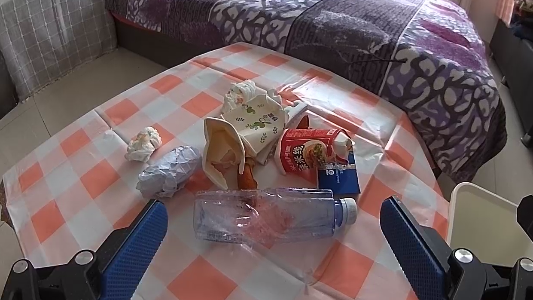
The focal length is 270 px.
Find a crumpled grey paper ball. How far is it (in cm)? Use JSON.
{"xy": [169, 172], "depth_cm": 29.1}
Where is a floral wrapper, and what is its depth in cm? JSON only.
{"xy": [255, 118], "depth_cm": 38.8}
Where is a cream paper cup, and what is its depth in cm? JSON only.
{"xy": [223, 157], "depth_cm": 31.3}
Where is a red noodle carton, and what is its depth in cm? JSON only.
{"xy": [304, 153], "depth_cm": 32.4}
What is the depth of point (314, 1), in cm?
70.4
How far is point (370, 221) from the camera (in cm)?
30.5
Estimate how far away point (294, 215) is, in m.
0.27
